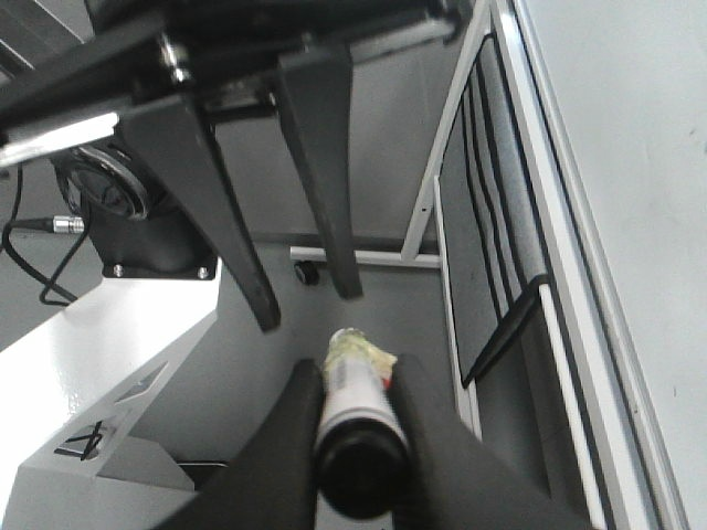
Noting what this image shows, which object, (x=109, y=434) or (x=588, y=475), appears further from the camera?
(x=109, y=434)

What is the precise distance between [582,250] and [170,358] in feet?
1.216

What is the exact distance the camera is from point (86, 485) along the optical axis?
21.36 inches

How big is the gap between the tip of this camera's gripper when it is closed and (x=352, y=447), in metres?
0.035

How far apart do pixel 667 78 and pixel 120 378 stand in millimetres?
466

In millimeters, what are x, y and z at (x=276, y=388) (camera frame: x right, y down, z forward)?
(-175, 289, 1166)

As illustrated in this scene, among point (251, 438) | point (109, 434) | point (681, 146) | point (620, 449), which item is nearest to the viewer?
point (251, 438)

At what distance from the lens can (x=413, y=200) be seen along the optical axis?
3.792 ft

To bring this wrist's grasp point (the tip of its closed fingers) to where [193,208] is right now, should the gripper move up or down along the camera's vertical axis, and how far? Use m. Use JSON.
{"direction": "up", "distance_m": 0.044}

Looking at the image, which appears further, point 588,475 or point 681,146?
point 588,475

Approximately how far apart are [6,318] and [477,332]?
1.072 meters

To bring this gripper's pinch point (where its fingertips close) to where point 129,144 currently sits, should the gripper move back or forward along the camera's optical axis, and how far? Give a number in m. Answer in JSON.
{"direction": "forward", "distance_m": 0.028}

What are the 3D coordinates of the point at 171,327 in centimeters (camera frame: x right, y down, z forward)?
(-15.8, 6.2, 46.0)

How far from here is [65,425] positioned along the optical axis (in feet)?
1.506

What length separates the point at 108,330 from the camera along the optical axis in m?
0.461

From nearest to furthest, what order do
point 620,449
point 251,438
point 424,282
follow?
point 251,438 → point 620,449 → point 424,282

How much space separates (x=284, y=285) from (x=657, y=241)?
1.035 m

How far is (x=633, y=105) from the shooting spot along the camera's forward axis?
38.7 cm

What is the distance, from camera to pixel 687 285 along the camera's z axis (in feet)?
1.048

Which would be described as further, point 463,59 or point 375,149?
point 375,149

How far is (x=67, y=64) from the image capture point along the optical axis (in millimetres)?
140

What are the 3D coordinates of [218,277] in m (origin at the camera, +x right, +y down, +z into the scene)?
(-0.123, 0.021, 0.476)

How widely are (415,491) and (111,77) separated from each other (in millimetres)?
126

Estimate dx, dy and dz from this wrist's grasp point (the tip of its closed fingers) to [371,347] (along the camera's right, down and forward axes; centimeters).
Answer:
(0.3, -0.8, 1.9)

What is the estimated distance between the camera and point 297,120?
14.8cm

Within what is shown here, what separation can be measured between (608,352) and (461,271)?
1.239 feet

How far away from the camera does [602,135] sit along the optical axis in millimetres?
426
